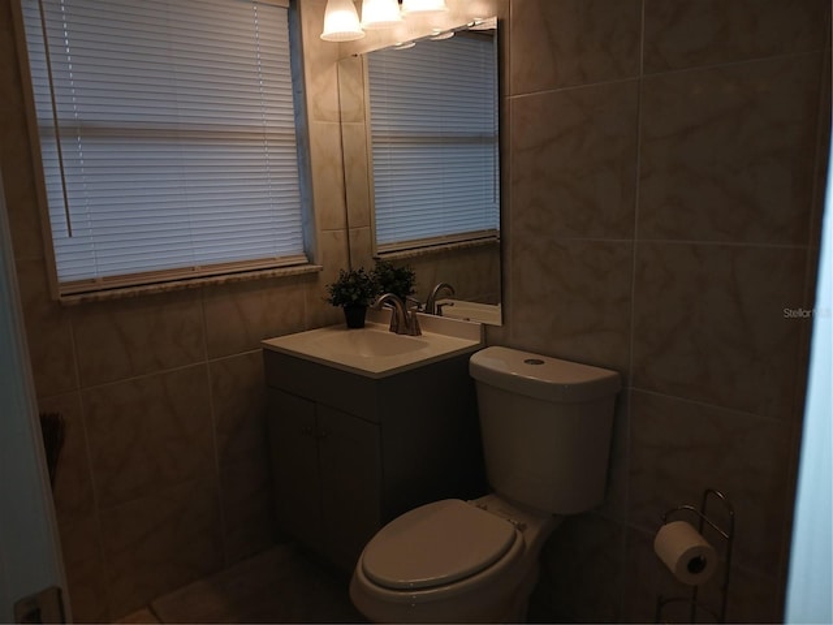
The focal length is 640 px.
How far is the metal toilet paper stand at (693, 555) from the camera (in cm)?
168.8
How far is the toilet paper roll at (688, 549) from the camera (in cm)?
153.7
